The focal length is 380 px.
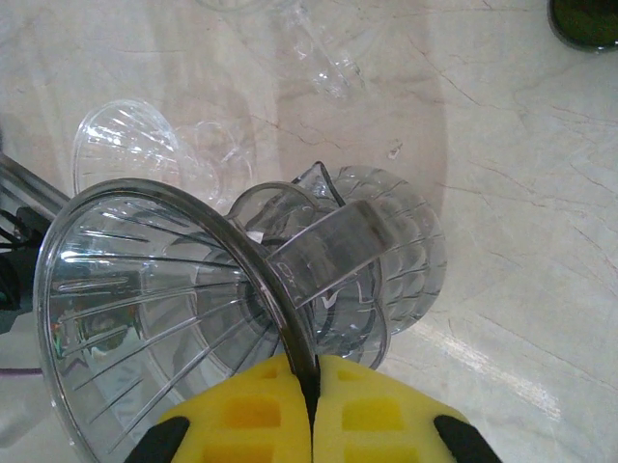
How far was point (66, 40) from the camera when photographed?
1.212 feet

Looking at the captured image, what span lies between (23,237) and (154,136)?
237 millimetres

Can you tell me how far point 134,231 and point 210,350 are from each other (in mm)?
55

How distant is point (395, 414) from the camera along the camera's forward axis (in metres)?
0.066

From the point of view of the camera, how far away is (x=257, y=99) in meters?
0.281

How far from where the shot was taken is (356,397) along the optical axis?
7.0 cm

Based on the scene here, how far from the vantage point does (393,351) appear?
0.258 m

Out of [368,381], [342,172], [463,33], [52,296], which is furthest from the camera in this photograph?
[342,172]

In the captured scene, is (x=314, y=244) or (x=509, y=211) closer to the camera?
(x=314, y=244)

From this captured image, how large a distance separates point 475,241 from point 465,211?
1.9 cm

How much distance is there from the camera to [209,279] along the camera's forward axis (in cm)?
14.7

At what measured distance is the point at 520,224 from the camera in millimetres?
214

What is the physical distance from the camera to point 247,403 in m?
0.070

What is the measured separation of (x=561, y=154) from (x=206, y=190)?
24.6 centimetres

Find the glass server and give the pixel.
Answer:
(391,251)

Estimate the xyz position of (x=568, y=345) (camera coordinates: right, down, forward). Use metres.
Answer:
(0.148, 0.064, 0.211)

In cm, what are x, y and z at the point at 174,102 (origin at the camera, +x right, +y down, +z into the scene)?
(-10.9, -10.9, 31.7)

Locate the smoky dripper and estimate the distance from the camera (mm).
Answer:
(146,289), 146 mm

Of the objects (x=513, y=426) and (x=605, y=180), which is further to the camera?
(x=513, y=426)
